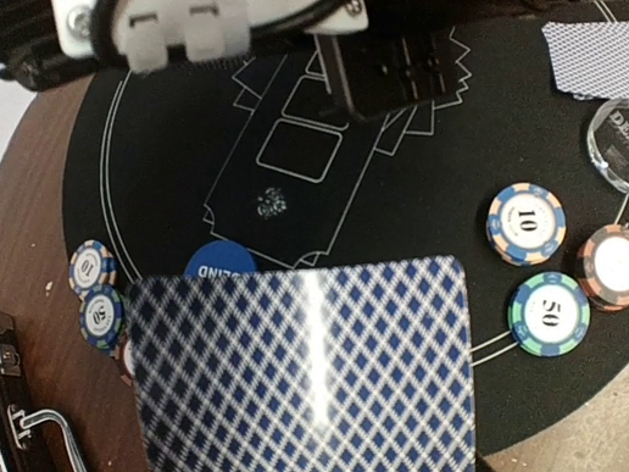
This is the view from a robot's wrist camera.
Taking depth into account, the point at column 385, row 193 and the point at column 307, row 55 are 12 centimetres apart.
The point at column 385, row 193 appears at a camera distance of 22 centimetres.
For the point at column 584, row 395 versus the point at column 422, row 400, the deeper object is the point at column 584, row 395.
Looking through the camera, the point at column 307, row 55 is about 26 centimetres away.
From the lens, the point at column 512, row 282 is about 18 centimetres away.
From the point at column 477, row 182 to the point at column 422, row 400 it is 17 centimetres.
